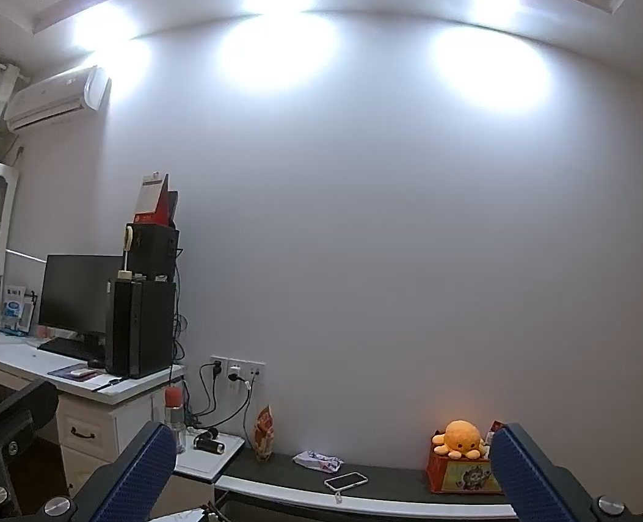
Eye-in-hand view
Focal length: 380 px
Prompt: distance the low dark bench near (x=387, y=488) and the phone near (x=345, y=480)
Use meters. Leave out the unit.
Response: 0.16

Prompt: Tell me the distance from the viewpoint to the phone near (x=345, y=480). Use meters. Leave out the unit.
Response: 1.24

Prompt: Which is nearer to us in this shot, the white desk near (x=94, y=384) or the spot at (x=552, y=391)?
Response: white desk near (x=94, y=384)

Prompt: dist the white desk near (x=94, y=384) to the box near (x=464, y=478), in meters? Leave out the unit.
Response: 1.37

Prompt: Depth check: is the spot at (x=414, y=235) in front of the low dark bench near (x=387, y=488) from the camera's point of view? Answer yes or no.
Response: no

